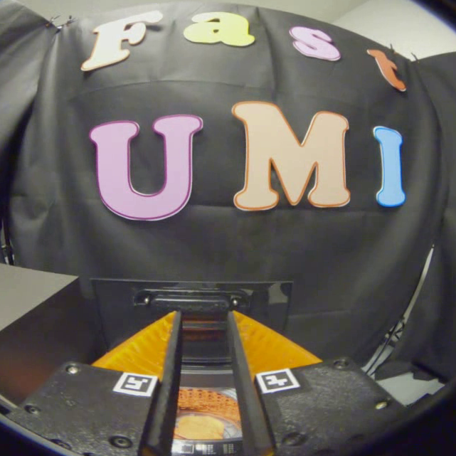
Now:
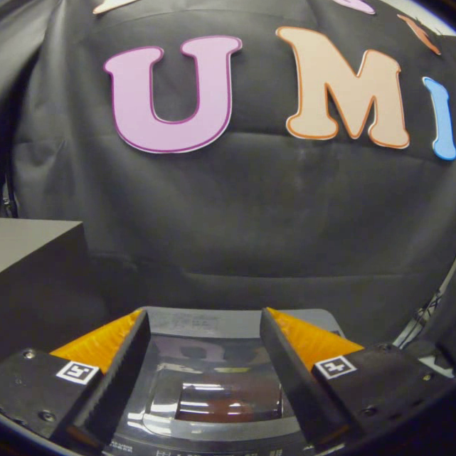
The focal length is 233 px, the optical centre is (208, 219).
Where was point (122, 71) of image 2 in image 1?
[104, 143]
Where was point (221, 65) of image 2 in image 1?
[185, 145]
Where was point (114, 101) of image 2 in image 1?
[98, 170]
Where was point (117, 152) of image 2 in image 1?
[100, 215]
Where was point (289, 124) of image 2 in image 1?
[236, 199]
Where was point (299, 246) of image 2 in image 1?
[251, 293]
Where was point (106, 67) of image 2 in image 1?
[91, 136]
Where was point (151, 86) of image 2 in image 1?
[128, 160]
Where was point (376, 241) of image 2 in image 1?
[322, 285]
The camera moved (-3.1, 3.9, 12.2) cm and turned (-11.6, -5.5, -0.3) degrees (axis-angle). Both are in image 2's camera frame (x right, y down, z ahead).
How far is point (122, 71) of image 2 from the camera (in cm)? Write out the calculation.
In image 1: (104, 143)
Lens distortion: too large to triangulate
Depth by eye ≈ 38.8 cm
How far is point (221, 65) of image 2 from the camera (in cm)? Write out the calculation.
In image 1: (185, 145)
Lens distortion: too large to triangulate
Depth by eye ≈ 35.6 cm
